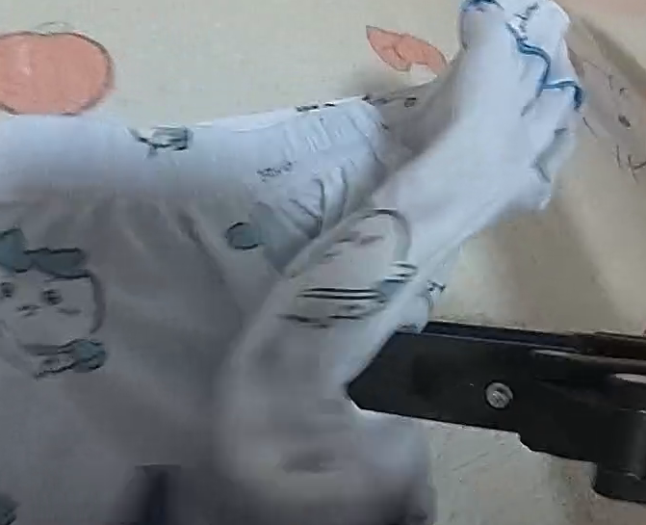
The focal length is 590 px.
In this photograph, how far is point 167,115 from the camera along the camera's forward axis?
0.247 metres

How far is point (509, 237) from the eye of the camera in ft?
0.988

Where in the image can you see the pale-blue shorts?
[120,317]

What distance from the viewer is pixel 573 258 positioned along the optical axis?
316 mm

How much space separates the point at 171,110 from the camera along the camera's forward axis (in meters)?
0.249

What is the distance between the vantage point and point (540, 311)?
28.2 centimetres

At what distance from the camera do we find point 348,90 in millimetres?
306
